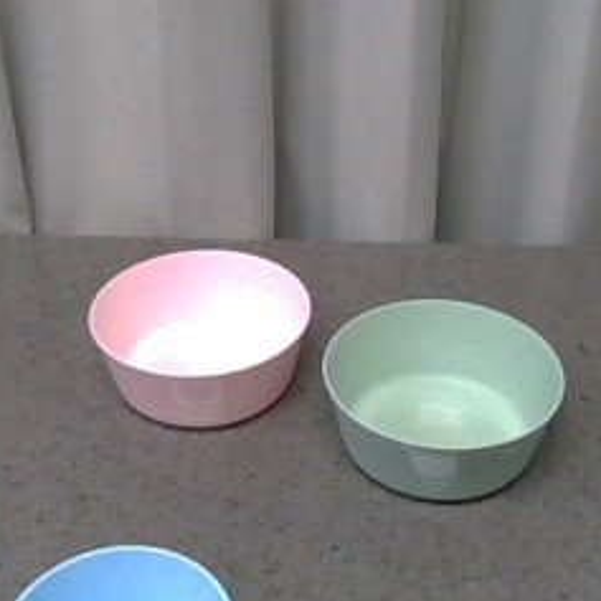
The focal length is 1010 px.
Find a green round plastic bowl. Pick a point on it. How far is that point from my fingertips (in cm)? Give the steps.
Where the fingertips would meet: pixel (380, 477), depth ≈ 10.0 cm
Green round plastic bowl: pixel (442, 389), depth ≈ 55.0 cm
Forward = object depth − fingertip depth = 55.0 − 10.0 = 45.0 cm
Right of the fingertips ≈ 6.9 cm
Down from the fingertips ≈ 5.3 cm
Straight-line distance = √(forward² + right² + down²) = √(45.0² + 6.9² + 5.3²) = 45.8 cm
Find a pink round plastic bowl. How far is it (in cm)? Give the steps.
Position in the image: (193, 328)
Edges: (92, 338), (300, 338)
Span in the image = 300 − 92 = 208 px
Physical span ≈ 11.3 cm
Distance from the camera = focal length × physical span / span in the image = 1010 × 11.3 / 208 = 54.9 cm
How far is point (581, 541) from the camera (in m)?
0.465
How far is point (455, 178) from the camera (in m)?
0.724
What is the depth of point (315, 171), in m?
0.709
